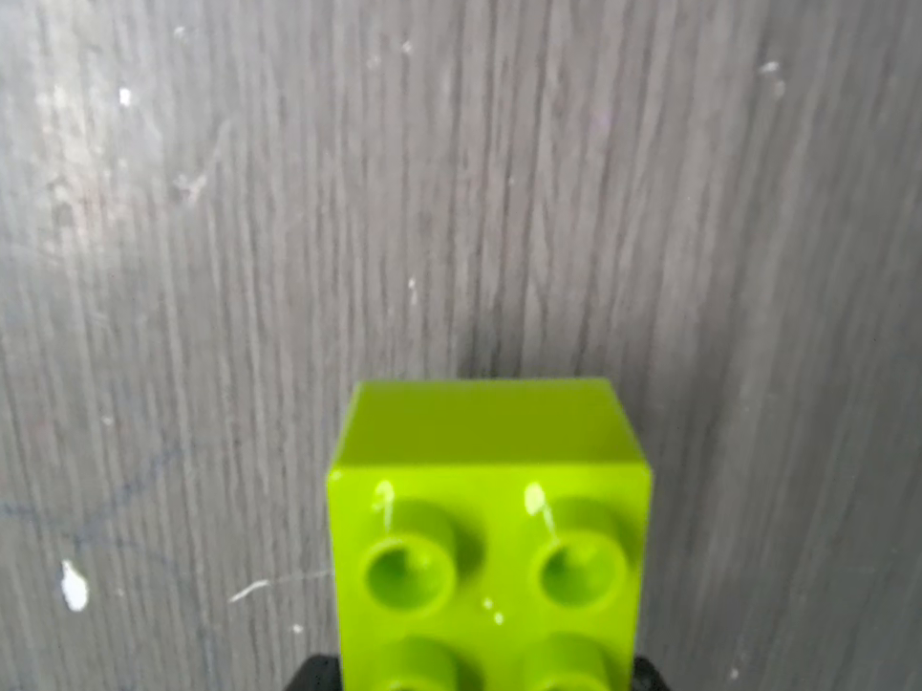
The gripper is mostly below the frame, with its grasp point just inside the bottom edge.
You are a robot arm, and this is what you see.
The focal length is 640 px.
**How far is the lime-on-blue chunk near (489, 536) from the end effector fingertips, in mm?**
44

